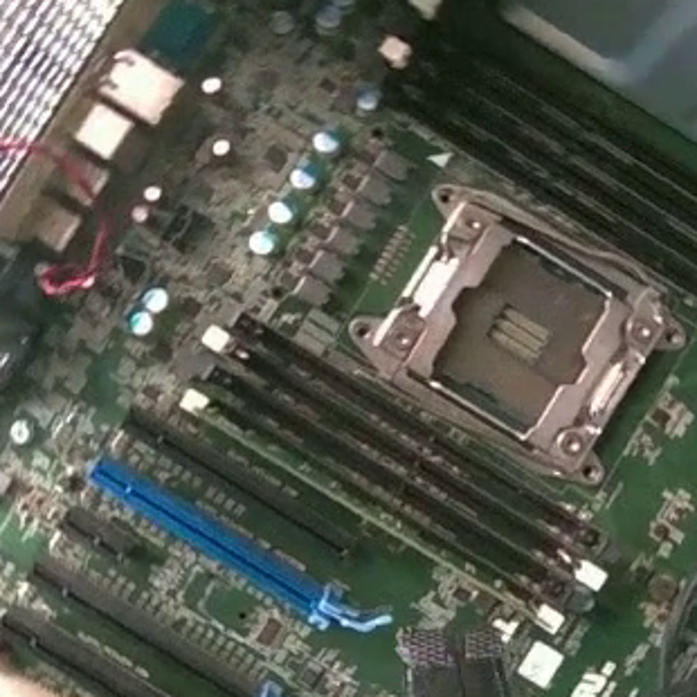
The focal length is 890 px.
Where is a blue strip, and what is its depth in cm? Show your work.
Location: (178, 518)
Opposite edges: (90, 473), (370, 631)
Size in pixels = √((370 - 90)² + (631 - 473)²) = 322 px
Physical size ≈ 10.8 cm
Depth = focal length · physical size / size in pixels = 890 · 10.8 / 322 = 29.9 cm
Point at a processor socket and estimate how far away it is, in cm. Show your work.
Location: (518, 333)
Opposite edges: (419, 269), (624, 394)
Size in pixels = √((624 - 419)² + (394 - 269)²) = 240 px
Physical size ≈ 8.4 cm
Depth = focal length · physical size / size in pixels = 890 · 8.4 / 240 = 31.1 cm
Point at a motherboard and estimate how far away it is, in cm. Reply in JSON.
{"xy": [439, 345], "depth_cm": 30.3}
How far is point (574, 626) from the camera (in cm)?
31.1
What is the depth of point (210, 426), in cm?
30.9
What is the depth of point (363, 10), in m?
0.315
